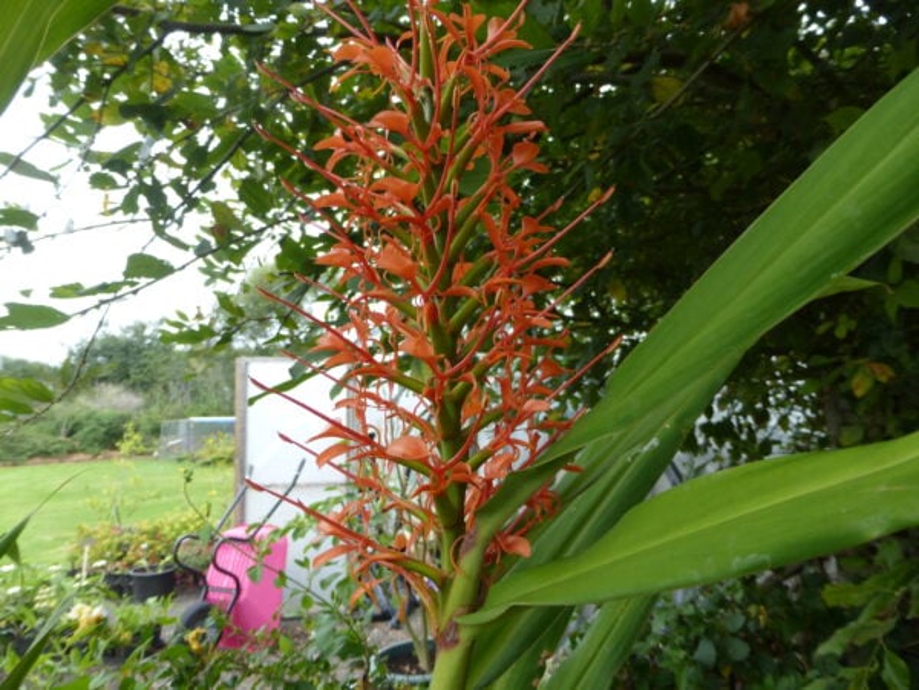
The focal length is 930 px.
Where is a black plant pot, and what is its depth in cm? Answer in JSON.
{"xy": [137, 644], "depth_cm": 373.1}
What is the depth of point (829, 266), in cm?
167.1
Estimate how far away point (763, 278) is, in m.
1.687
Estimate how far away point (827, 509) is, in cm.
163.7
